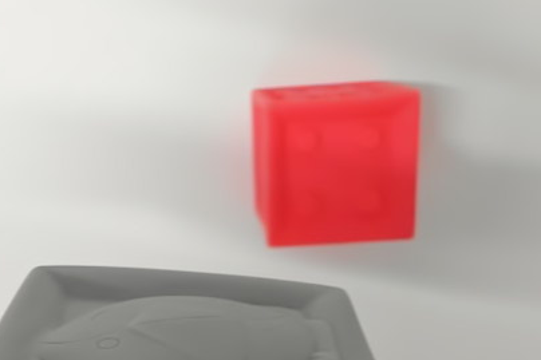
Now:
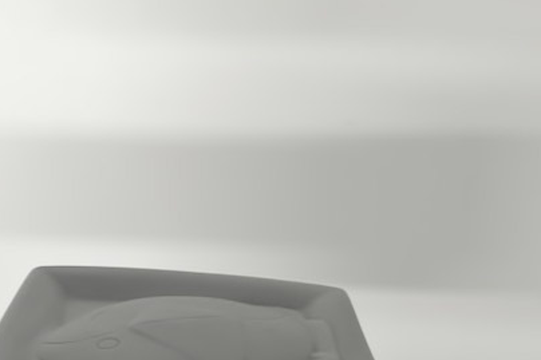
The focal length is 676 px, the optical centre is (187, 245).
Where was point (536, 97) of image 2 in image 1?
[141, 240]
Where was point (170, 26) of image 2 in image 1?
out of view
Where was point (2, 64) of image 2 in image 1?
out of view
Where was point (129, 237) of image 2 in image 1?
out of view
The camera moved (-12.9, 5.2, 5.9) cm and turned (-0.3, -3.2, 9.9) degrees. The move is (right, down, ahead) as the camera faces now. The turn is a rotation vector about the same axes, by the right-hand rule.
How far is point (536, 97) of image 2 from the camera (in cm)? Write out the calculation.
In image 1: (141, 240)
Lens distortion: small
Corrected for the turn = (141, 240) rotated by (0.3, 3.2, -9.9) degrees = (178, 241)
Parallax in x = 178 - 536 = -358 px
Pixels from centre = 178 - 187 = -9 px
Depth = (focal length × move right - pixels from centre × move ahead) / parallax = (676 × (-12.9) - (-9) × 5.9) / (-358) = (-8720.4 - (-53.1)) / (-358) = -8667.3 / (-358) = 24.2 cm
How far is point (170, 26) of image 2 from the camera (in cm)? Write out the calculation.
In image 1: out of view, so can't triangulate
Depth by eye ≈ 24.1 cm
